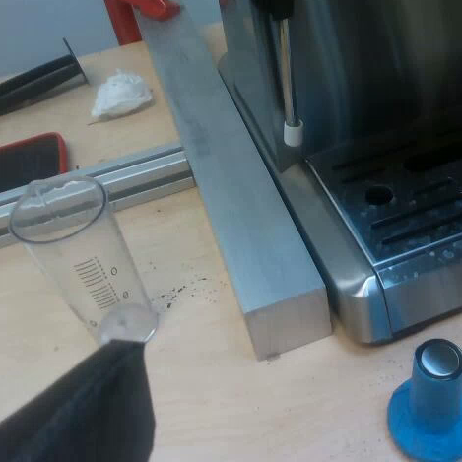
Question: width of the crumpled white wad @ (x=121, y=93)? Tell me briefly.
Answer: About 53 mm, judging by the image.

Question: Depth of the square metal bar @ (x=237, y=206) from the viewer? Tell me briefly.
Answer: Somewhere near 406 mm.

